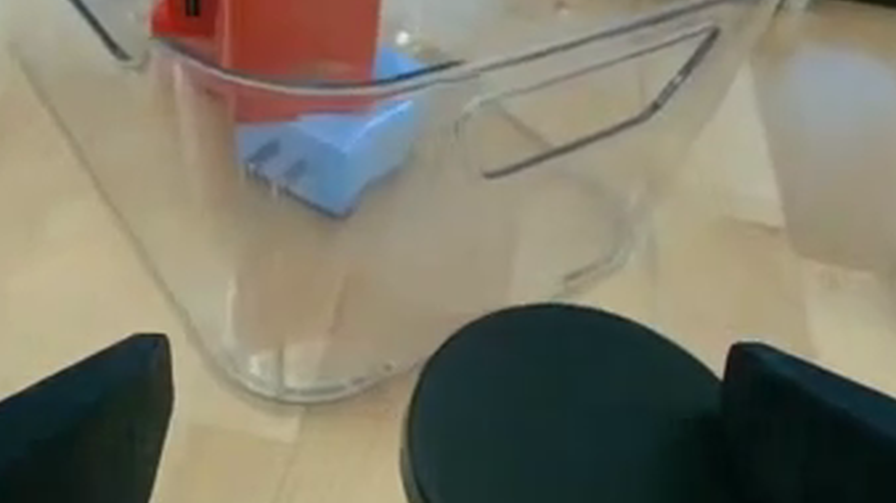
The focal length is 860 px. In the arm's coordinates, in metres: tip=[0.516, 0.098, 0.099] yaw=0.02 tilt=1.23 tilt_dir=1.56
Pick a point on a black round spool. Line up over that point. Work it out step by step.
Black round spool: pixel (571, 485)
Spot straight below the gripper: (442, 375)
Offset right in the picture: about 0.014 m
Offset up in the picture: about -0.015 m
Picture right, in the arm's axes = (cos(yaw), sin(yaw)) = (cos(0.02), sin(0.02)) = (1.000, 0.020)
Picture up, in the arm's axes = (-sin(yaw), cos(yaw)) = (-0.020, 1.000)
Move = offset right * picture right + offset up * picture up = 0.014 * (1.000, 0.020) + (-0.015) * (-0.020, 1.000) = (0.014, -0.015) m
New position = tip + move = (0.516, 0.098) + (0.014, -0.015) = (0.530, 0.083) m
Distance to move = sqrt(0.014^2 + (-0.015)^2) = 0.021 m
Lined up before the move (within 0.02 m)? 0.021 >= 0.02, so no
